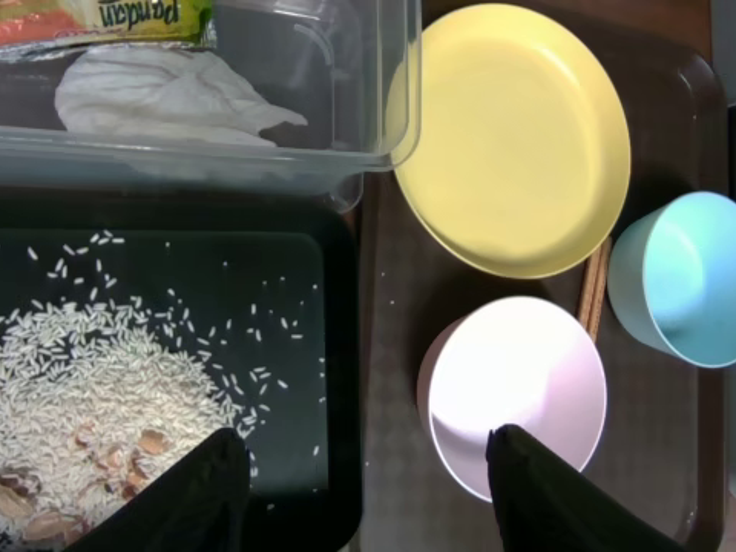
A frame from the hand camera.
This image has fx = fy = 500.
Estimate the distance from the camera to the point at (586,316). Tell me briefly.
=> Roughly 36.0 cm from the viewpoint.
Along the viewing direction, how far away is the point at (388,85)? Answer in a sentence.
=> It's roughly 23.7 cm from the lens.
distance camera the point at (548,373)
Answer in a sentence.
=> Its depth is about 33.4 cm.
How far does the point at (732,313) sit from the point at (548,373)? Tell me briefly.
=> Estimated: 15.3 cm.
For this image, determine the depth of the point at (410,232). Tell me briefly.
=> 32.7 cm.
